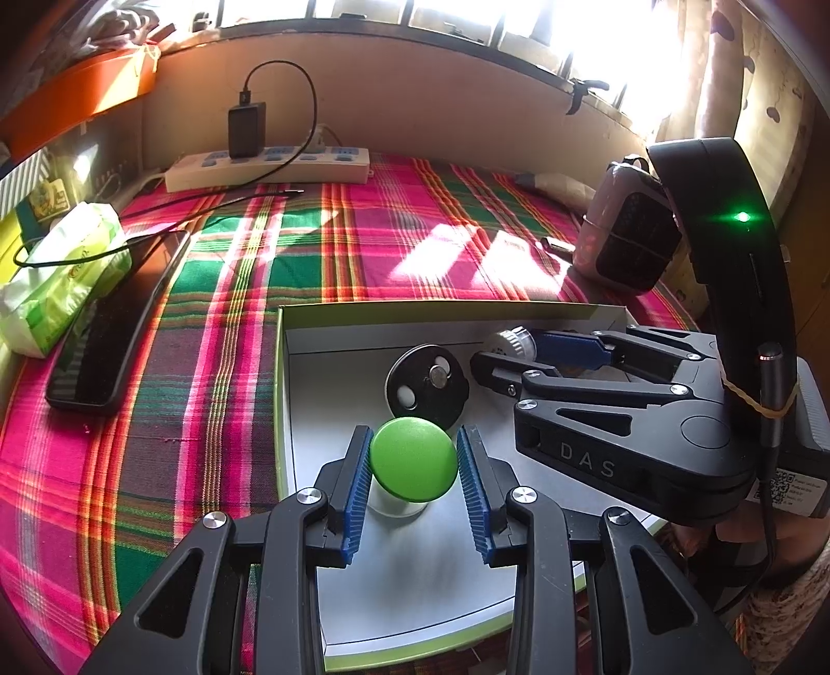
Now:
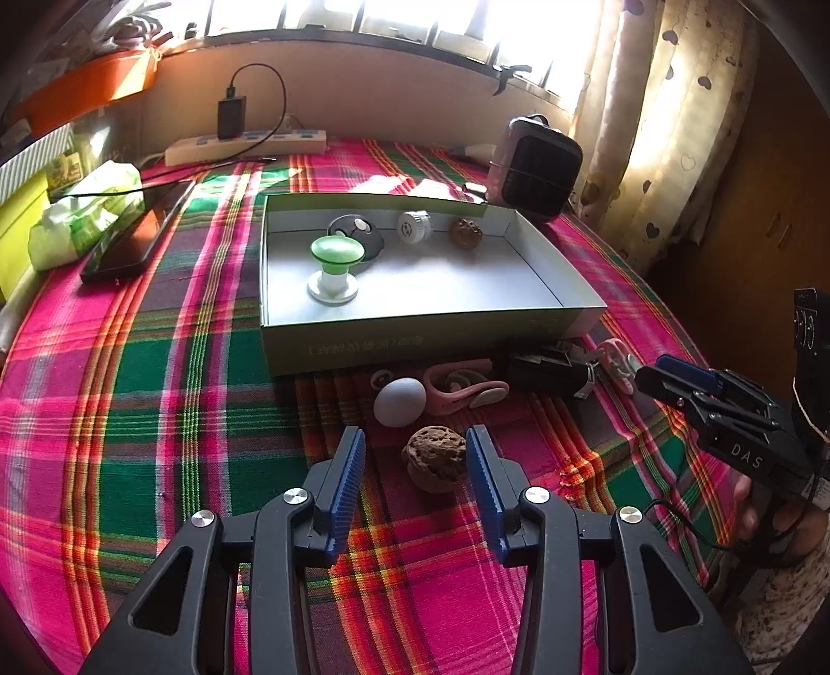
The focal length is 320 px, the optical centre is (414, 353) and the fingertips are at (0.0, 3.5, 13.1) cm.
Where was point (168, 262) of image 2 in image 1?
[148, 397]
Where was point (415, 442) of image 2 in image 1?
out of view
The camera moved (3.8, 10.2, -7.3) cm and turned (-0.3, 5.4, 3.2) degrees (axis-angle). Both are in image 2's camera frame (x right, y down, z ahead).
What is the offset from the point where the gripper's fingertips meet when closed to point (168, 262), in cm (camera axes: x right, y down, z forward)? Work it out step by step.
In image 1: (148, 397)
Lens distortion: too large to triangulate
Depth by eye ≈ 18.7 cm
Right of the camera ≈ -19.2 cm
Down from the camera ≈ -7.1 cm
From the fingertips = (right, down, depth) - fingertips = (-19.2, -7.1, 18.7) - (0.0, 3.5, 13.1) = (-19.2, -10.6, 5.6) cm
Between the fingers? no
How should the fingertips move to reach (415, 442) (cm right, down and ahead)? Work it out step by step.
In image 1: out of view, so can't triangulate
Depth by eye ≈ 12.7 cm
Right of the camera = (x - centre x) · depth / focal length = (415 - 414) · 12.7 / 320 = 0.0 cm
Down from the camera = (y - centre y) · depth / focal length = (442 - 353) · 12.7 / 320 = 3.5 cm
From the fingertips = (right, down, depth) - fingertips = (0.0, 3.5, 12.7) - (0.0, 3.5, 13.1) = (0.0, 0.0, -0.4) cm
Between the fingers? yes
